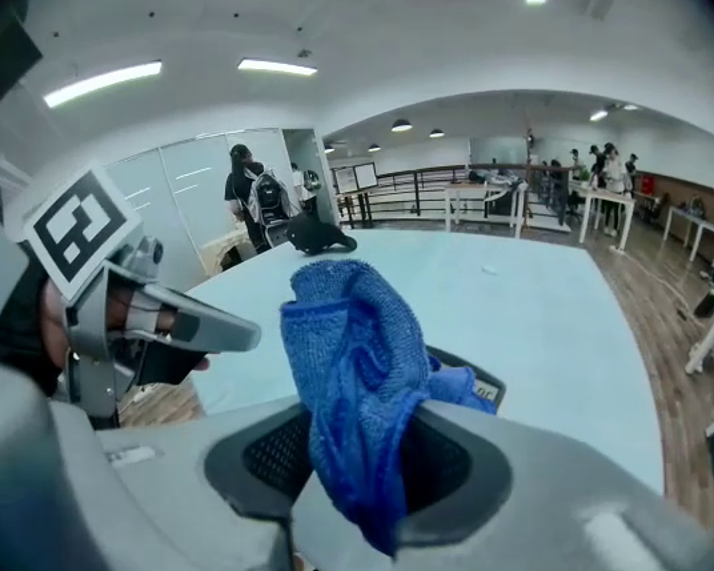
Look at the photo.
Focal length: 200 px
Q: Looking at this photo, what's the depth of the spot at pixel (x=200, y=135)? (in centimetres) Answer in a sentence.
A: Looking through the camera, the spot at pixel (x=200, y=135) is about 227 cm away.
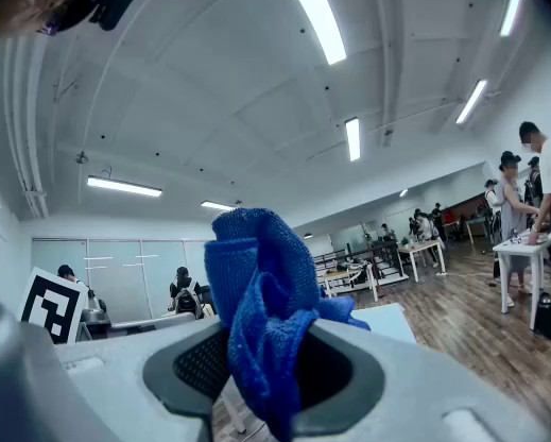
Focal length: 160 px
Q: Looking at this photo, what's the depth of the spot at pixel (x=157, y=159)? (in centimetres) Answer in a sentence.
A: Looking through the camera, the spot at pixel (x=157, y=159) is about 267 cm away.
